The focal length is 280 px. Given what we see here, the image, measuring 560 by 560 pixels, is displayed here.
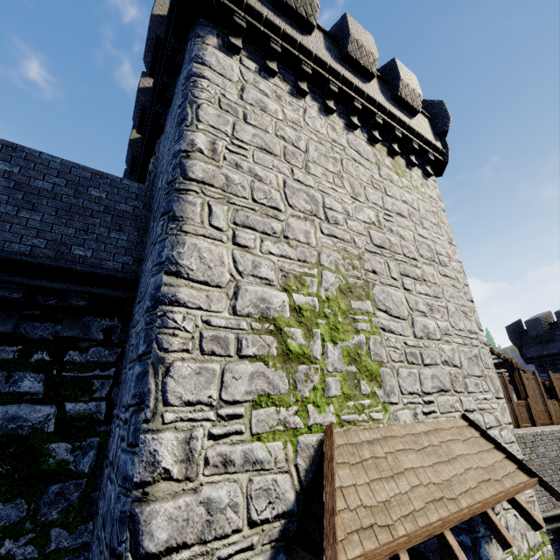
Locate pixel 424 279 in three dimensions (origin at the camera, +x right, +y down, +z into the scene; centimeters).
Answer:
(409, -1, 791)

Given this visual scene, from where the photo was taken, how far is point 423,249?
8469 millimetres

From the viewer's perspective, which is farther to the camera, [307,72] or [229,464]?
[307,72]

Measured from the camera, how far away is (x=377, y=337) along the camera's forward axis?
5.96 meters

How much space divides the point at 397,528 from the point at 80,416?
18.2ft

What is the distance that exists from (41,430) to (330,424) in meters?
5.00

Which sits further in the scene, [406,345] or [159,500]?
[406,345]

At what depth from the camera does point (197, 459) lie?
340 centimetres

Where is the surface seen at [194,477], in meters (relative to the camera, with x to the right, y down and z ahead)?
(-1.01, 2.34, 3.32)

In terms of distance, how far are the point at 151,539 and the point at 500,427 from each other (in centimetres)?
851

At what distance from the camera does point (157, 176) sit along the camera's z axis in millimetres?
7363

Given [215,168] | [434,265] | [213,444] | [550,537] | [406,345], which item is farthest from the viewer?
[550,537]

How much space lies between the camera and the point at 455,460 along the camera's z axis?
17.4ft

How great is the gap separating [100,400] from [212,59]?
24.7 feet

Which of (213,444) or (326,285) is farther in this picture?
(326,285)

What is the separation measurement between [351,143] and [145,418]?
8.44m

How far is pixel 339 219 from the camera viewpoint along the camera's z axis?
21.9 ft

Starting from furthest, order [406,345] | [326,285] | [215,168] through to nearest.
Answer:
[406,345] → [326,285] → [215,168]

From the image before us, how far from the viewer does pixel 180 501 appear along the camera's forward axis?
3170 mm

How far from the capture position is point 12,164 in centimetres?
561

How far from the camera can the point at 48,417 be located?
4.99 m

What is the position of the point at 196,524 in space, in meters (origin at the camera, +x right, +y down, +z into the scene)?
(-0.95, 2.77, 3.18)

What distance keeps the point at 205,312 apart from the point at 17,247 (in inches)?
161
